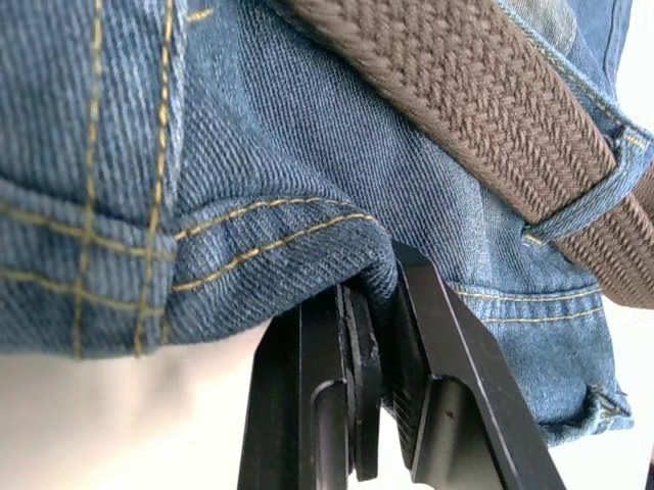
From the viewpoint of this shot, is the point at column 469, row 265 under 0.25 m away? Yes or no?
Yes
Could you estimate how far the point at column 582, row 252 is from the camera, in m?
0.136 m
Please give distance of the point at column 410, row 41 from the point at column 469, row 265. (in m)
0.057 m
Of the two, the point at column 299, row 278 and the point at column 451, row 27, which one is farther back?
The point at column 451, row 27
